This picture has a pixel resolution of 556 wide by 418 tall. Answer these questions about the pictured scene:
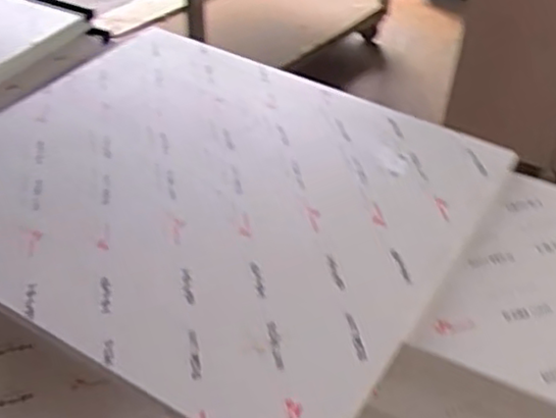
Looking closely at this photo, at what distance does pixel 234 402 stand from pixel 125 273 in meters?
0.19

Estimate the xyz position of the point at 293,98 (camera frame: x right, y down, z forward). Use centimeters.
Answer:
(2.1, -15.2, 97.3)

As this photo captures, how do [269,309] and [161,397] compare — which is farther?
[269,309]

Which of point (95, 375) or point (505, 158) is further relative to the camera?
point (505, 158)

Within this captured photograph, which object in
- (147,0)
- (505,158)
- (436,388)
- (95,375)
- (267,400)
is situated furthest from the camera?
(147,0)

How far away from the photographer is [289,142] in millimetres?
912

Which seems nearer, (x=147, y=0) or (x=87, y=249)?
(x=87, y=249)

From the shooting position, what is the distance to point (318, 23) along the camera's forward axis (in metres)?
2.33

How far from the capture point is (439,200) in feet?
2.71

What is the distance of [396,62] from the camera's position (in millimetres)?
2453

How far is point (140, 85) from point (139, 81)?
0.01m

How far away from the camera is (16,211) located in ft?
2.52

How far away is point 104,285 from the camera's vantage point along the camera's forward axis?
0.71 metres

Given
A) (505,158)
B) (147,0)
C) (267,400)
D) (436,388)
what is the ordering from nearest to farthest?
(267,400) < (436,388) < (505,158) < (147,0)

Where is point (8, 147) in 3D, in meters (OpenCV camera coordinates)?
(-0.314, -0.072, 0.831)

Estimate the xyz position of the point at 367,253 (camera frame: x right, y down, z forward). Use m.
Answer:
(0.096, 0.047, 0.765)

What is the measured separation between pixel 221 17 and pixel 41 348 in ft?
5.39

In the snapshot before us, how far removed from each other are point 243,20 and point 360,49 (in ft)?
1.47

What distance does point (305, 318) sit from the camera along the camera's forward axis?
0.70m

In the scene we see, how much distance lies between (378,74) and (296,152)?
64.61 inches

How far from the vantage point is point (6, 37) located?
1035mm

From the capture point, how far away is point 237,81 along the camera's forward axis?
99.1cm

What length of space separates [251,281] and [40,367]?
280 mm
